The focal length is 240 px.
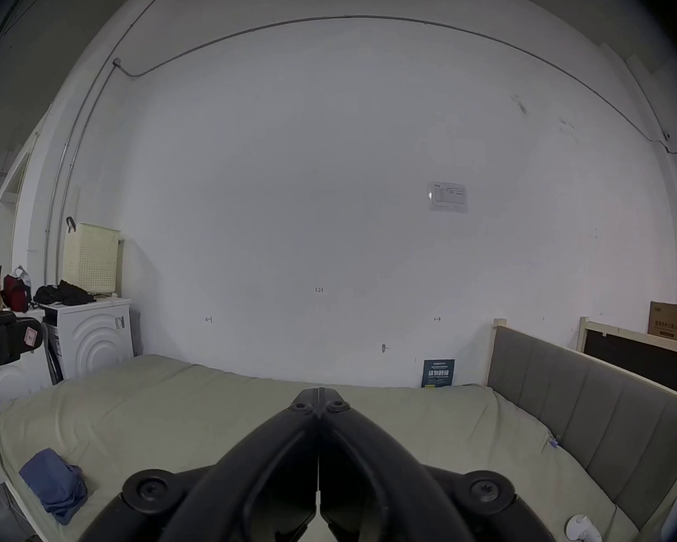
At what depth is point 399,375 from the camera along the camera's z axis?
114.6cm

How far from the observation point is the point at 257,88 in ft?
4.197

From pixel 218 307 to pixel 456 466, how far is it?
4.285 ft

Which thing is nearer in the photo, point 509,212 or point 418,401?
point 418,401

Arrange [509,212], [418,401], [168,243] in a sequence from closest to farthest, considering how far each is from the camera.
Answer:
[418,401] → [509,212] → [168,243]

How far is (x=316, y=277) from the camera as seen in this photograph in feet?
3.931

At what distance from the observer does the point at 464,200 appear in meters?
1.161

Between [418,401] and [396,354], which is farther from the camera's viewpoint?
[396,354]

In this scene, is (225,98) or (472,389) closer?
(472,389)

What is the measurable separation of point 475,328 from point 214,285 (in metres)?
1.447

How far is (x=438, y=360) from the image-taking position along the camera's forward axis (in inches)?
44.77

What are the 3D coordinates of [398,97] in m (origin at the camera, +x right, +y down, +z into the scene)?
(0.381, -1.047, 1.202)

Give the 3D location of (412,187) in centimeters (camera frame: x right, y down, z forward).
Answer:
(38.8, -43.5, 118.3)

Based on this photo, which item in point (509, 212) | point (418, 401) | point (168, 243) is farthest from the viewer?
point (168, 243)

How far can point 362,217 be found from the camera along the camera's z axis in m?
1.195

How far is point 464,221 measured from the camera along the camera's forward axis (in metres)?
1.159

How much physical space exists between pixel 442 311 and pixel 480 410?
0.522 m

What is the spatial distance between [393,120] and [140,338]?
2158mm

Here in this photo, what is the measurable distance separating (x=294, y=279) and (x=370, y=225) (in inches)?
18.50

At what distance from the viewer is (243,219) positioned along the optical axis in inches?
48.81

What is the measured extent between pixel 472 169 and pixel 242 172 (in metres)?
1.302

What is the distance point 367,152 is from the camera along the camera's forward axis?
3.954ft

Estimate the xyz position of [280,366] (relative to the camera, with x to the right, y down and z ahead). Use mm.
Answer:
(-303, 501, 1184)
